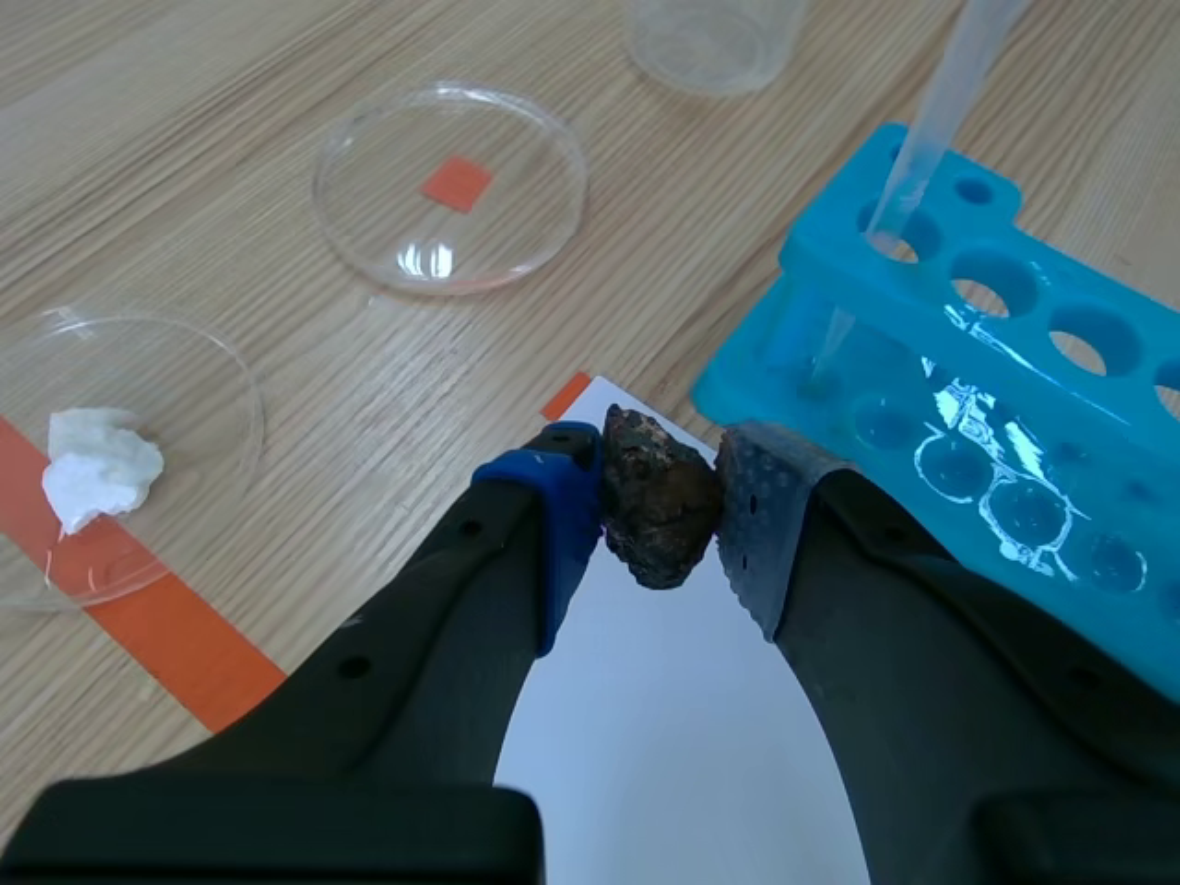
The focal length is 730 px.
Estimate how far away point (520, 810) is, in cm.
5.1
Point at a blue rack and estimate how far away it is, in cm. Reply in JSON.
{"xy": [1033, 367], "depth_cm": 13.6}
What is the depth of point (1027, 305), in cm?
14.6
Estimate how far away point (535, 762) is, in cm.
16.9
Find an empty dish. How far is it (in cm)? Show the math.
Position in the image: (526, 231)
Endpoints: (324, 232), (579, 147)
Span in pixels = sqrt((579 - 324)^2 + (232 - 147)^2) = 269 px
Physical span: about 9.4 cm
Distance from the camera = focal length * physical span / span in pixels = 730 * 9.4 / 269 = 25.5 cm
